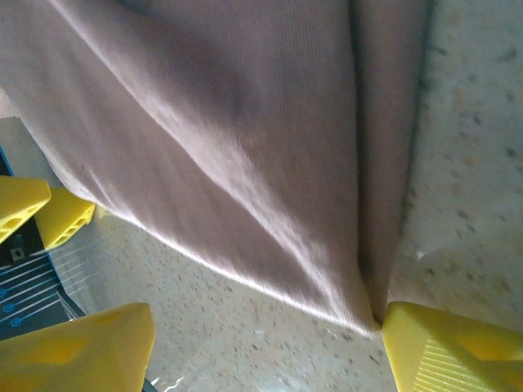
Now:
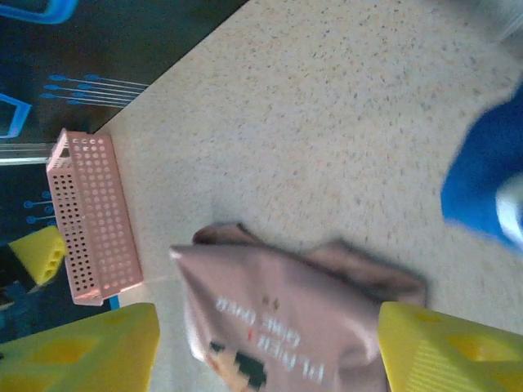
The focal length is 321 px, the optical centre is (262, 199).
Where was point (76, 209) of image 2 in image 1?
out of view
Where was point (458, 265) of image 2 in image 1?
out of view
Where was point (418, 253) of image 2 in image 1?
out of view
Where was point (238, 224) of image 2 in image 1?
out of view
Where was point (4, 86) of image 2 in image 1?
out of view
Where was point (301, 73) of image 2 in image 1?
out of view
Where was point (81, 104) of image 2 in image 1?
out of view
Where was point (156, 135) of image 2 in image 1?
out of view
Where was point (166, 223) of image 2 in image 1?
out of view
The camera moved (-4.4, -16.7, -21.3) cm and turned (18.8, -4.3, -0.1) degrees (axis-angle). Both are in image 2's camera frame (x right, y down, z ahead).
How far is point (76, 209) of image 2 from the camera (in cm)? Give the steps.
Same point in image 1: out of view, so can't triangulate
Depth by eye ≈ 78.9 cm
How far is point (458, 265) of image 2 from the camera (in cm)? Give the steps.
Same point in image 1: out of view, so can't triangulate
Depth by eye ≈ 21.7 cm
